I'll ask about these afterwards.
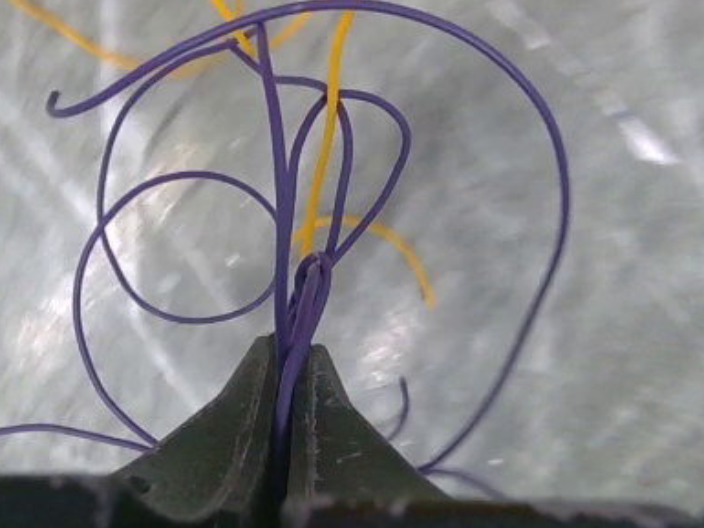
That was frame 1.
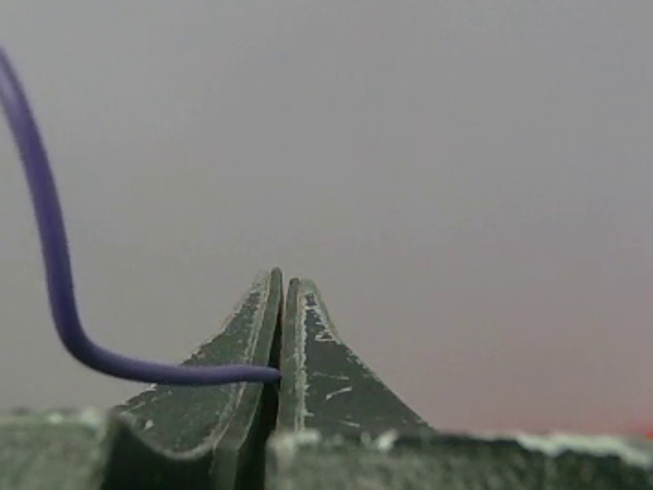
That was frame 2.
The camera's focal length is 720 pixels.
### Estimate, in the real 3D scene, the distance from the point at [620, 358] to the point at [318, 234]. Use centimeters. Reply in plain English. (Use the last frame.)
My estimate is 44.1 centimeters.

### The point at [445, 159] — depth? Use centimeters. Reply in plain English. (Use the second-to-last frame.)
The camera is 25.1 centimeters from the point at [445, 159].

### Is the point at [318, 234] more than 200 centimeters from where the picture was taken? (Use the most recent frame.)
nope

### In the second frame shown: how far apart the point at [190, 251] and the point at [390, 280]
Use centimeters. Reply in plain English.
Around 22.0 centimeters, point to point.

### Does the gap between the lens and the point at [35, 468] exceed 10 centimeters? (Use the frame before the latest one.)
yep

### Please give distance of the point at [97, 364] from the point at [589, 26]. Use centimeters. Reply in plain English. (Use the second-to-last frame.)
It's about 20.7 centimeters.

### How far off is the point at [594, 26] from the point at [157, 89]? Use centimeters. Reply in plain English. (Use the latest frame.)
My estimate is 45.5 centimeters.

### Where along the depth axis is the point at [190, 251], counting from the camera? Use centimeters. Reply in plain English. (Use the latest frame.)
72.3 centimeters.

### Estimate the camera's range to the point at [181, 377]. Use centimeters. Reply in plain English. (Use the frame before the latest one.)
That's 25.1 centimeters.

